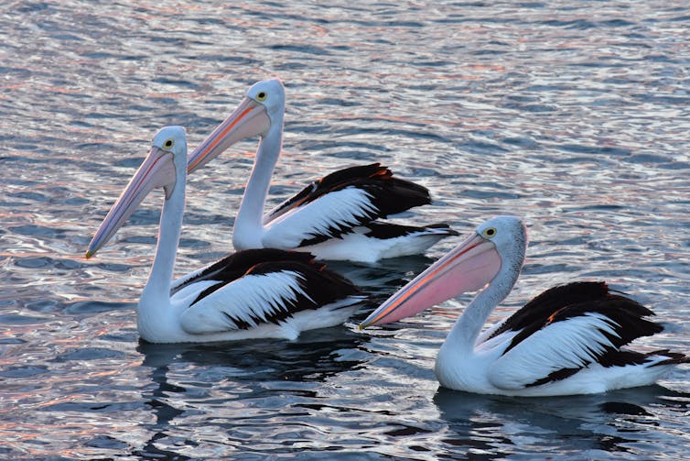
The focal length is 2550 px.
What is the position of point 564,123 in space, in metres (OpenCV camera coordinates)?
(1.88, -0.92, 21.89)

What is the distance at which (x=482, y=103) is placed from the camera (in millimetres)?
23187

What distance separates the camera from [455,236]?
17359 millimetres

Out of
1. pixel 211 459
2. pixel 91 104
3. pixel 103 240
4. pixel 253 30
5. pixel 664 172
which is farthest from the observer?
pixel 253 30

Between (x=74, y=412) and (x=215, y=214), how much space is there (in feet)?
20.6

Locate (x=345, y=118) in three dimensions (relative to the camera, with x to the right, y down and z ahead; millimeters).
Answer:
(4, -985, 22516)

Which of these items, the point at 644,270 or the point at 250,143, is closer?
the point at 644,270

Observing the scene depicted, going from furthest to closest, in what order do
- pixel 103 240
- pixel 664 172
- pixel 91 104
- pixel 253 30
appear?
pixel 253 30, pixel 91 104, pixel 664 172, pixel 103 240

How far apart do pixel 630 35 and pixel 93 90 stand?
656 centimetres

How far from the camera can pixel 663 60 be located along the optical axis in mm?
25391

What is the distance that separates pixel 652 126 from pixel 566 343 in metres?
9.84

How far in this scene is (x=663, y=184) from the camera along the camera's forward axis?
18.7 metres

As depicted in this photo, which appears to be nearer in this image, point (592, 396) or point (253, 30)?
point (592, 396)

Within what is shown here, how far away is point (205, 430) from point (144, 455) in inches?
19.5

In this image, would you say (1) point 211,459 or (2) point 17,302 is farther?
(2) point 17,302

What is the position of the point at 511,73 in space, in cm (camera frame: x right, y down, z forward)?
(163, -154, 2505)

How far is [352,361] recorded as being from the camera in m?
13.0

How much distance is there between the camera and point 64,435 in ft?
36.9

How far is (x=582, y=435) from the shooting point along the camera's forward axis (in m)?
11.2

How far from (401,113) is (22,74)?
406 cm

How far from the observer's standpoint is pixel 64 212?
57.7 ft

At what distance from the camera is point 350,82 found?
81.5ft

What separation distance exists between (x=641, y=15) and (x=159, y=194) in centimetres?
1142
